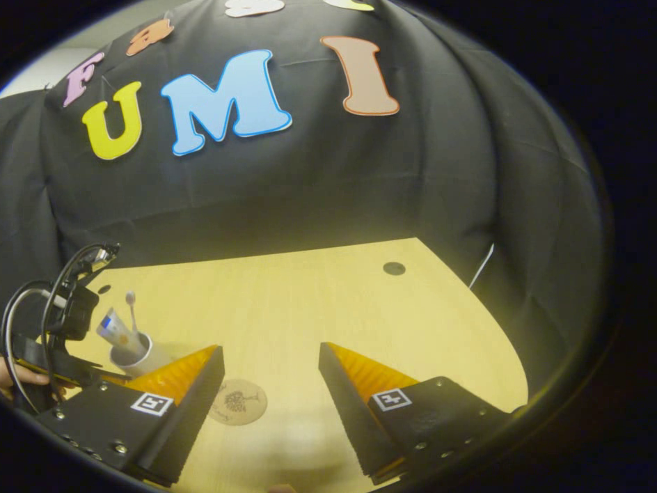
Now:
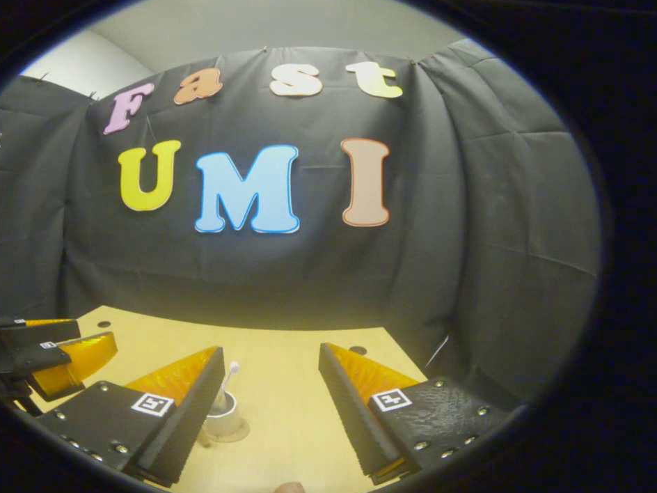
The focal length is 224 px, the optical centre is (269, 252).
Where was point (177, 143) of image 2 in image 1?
[137, 83]
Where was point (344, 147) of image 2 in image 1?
[325, 43]
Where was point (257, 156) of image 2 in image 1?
[225, 66]
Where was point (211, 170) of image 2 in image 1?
[178, 93]
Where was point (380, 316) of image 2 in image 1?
[411, 223]
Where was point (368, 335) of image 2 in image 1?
[401, 249]
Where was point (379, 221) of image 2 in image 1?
[389, 110]
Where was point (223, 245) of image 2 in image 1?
[208, 162]
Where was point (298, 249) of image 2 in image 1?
[297, 146]
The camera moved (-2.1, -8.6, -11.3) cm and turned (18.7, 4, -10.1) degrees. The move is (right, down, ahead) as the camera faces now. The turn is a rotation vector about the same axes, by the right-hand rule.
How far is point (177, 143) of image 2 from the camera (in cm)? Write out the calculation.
Same point in image 1: (137, 83)
Lens distortion: too large to triangulate
Depth ~ 70.9 cm
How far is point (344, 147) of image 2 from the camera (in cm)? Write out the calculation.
Same point in image 1: (325, 43)
Lens distortion: too large to triangulate
Depth ~ 59.2 cm
